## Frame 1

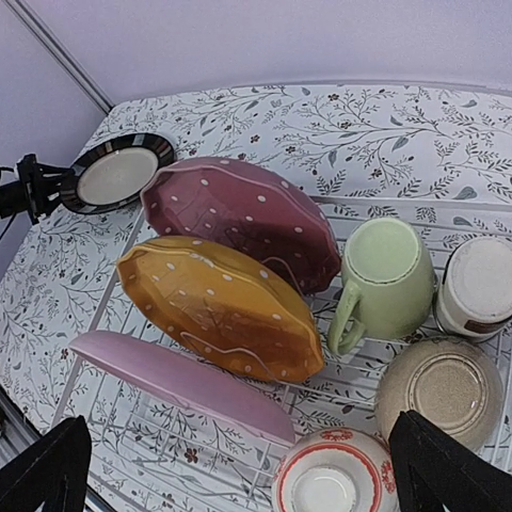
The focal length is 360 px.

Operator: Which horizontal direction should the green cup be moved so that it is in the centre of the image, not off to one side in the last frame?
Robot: left
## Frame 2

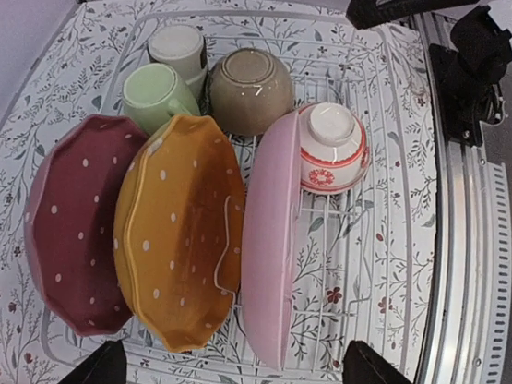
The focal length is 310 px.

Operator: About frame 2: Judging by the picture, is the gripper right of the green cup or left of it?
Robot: right
